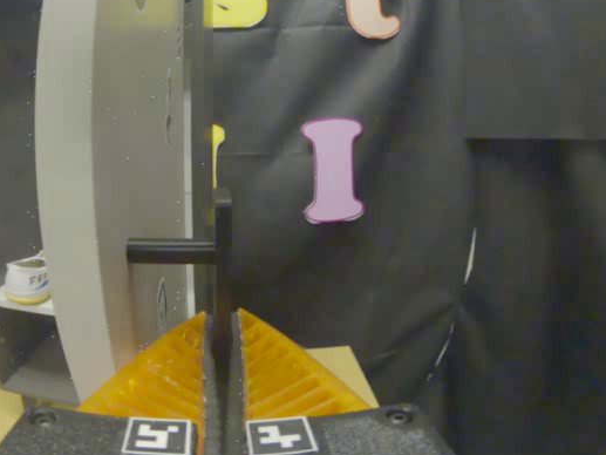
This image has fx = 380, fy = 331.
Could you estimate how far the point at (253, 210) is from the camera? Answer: 0.976 metres.
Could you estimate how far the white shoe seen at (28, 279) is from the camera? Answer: 0.459 metres.
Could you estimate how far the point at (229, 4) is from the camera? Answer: 0.807 metres.
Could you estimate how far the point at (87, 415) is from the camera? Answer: 0.067 metres.
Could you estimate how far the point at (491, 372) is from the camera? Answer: 0.900 metres.
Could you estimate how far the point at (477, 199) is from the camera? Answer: 0.996 metres.
